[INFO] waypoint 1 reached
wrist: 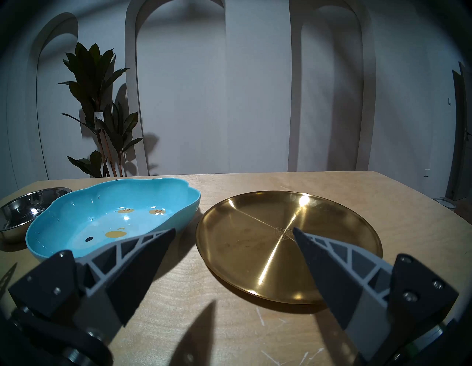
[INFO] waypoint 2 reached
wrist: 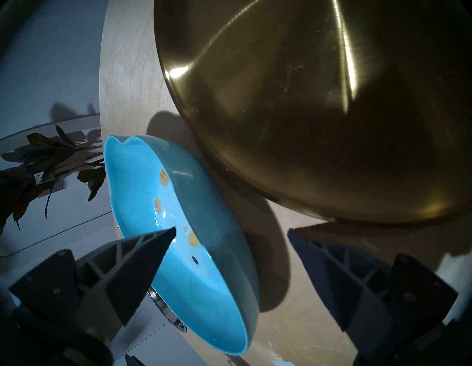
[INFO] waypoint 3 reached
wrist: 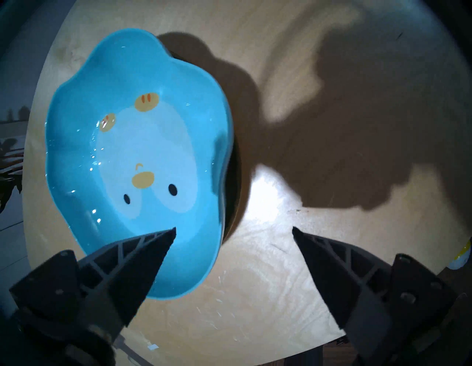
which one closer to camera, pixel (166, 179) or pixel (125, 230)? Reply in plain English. That would be pixel (166, 179).
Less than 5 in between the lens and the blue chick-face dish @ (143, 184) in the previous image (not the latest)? No.
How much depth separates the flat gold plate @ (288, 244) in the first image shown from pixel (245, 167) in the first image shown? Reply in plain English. Around 51.2 in, I think.
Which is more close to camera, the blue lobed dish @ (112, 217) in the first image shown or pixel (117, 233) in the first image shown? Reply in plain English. Pixel (117, 233) in the first image shown is closer to the camera.
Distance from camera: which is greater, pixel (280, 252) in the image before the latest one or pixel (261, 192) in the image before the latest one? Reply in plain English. I think pixel (280, 252) in the image before the latest one.
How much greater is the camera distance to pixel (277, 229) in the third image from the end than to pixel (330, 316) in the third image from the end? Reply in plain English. 4.6 in.
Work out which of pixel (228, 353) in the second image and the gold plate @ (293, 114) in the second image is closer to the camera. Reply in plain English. The gold plate @ (293, 114) in the second image, by the look of it.
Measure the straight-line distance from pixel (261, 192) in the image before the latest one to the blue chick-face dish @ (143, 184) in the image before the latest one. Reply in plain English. About 6.7 in apart.
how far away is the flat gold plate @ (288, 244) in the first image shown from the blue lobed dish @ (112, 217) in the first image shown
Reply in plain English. About 11.2 in apart.
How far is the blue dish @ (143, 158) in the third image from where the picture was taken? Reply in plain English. Estimated at 7.1 in.
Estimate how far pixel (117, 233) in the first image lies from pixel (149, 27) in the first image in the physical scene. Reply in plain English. approx 72.8 in
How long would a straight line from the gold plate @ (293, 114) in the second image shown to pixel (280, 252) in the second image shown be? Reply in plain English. Roughly 3.7 in.
